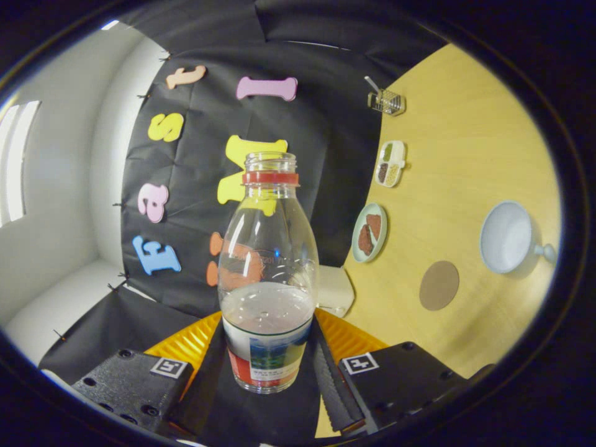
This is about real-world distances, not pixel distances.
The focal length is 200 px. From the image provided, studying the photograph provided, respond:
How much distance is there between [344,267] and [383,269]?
0.896ft

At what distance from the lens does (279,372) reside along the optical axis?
102 mm

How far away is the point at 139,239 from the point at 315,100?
122.8 centimetres

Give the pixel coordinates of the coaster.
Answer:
(439, 285)

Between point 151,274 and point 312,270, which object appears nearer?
point 312,270

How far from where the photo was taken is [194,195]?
81.5 cm

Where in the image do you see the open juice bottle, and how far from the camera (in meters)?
(267, 274), 0.097 meters

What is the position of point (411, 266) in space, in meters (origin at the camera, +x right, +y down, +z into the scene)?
(0.239, 0.097, 0.355)

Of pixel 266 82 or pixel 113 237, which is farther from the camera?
pixel 113 237

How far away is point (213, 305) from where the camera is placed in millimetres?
882

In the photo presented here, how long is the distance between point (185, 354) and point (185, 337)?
18 millimetres

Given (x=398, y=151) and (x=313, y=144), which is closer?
(x=398, y=151)

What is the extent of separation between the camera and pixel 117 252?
3.173 ft

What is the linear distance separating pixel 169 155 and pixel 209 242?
1.779 ft

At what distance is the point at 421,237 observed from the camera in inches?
13.86

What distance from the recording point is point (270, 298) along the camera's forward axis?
9.7 centimetres

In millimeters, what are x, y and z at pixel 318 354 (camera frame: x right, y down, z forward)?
(15, 83, 88)

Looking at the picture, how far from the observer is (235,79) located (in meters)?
0.671

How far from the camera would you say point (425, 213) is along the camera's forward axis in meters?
0.353

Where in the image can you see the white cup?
(506, 238)
